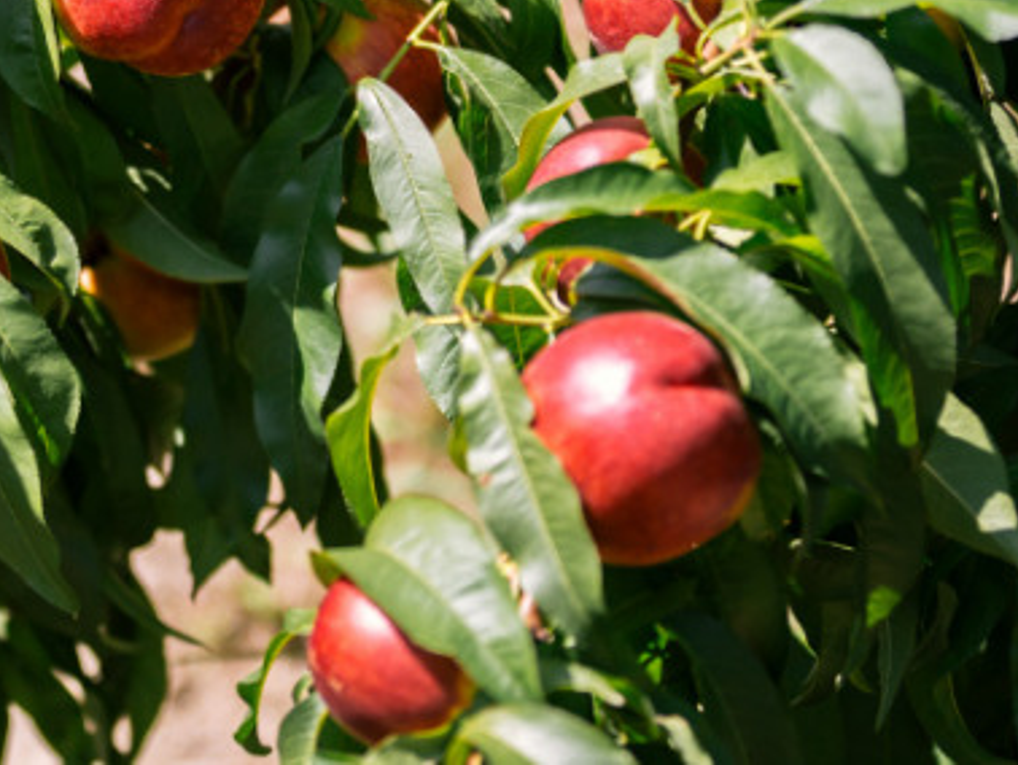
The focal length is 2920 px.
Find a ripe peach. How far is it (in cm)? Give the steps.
Position in the image: (645, 432)
Edges: (588, 321), (701, 542)
Apparent span = √((701 − 588)² + (542 − 321)²) = 248 px
Real span ≈ 7.2 cm
Distance from the camera = focal length × real span / apparent span = 2920 × 7.2 / 248 = 84.8 cm
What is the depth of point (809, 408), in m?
0.83
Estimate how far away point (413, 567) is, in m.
0.83
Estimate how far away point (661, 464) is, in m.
0.84
